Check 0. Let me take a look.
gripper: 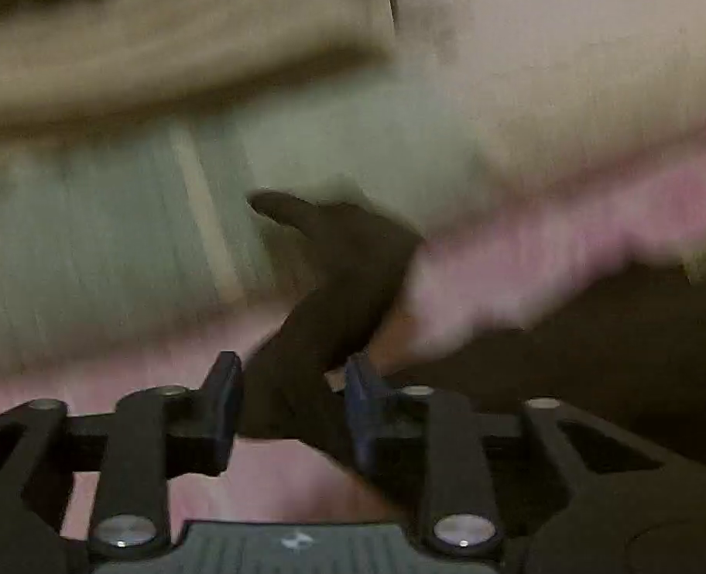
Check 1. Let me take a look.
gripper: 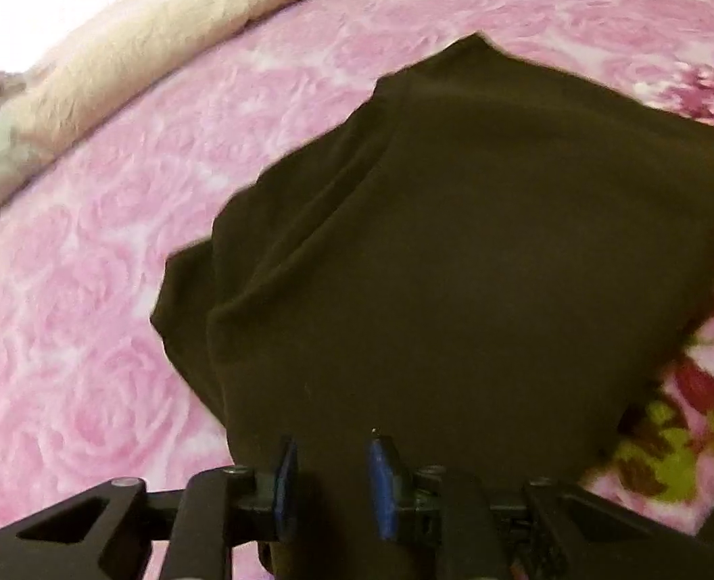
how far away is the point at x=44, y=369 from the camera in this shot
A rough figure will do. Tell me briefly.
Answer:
316 mm, roughly.
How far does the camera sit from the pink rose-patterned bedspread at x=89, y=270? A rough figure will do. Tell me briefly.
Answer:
Its depth is about 380 mm.
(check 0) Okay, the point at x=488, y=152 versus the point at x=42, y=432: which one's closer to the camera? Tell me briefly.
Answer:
The point at x=42, y=432 is closer to the camera.
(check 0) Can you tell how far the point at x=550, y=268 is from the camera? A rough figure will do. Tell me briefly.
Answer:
About 482 mm from the camera.
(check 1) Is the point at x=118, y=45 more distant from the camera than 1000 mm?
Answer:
No
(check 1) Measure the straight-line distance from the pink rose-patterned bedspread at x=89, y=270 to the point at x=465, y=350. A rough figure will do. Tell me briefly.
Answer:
Around 324 mm.
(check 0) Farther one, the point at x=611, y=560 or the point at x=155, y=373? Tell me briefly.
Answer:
It would be the point at x=155, y=373.
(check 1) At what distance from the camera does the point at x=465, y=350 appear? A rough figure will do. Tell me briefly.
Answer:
Approximately 198 mm.
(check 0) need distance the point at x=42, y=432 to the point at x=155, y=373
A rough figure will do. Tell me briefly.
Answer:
My estimate is 489 mm.
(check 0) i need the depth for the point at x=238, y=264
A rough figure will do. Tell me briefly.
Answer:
It's 514 mm away.
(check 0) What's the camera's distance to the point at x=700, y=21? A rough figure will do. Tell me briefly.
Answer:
About 491 mm.
